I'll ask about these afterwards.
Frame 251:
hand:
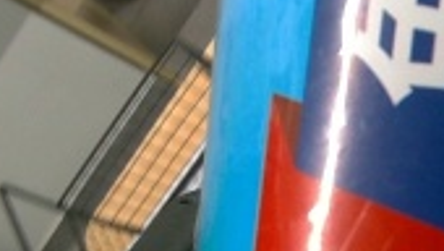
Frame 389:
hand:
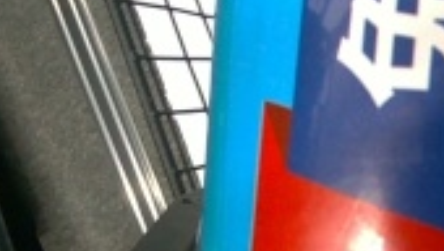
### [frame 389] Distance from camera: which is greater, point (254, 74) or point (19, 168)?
point (19, 168)

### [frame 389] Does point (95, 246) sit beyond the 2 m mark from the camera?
no

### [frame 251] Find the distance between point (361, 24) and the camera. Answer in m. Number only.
0.06

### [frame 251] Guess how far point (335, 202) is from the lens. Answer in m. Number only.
0.06

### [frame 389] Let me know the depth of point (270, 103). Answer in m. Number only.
0.06

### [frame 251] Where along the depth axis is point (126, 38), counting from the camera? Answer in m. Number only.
1.57

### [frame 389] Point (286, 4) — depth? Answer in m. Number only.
0.07

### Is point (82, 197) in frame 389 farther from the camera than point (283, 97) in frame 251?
yes

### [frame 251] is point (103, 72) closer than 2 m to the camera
yes

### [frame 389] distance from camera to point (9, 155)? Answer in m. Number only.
1.39

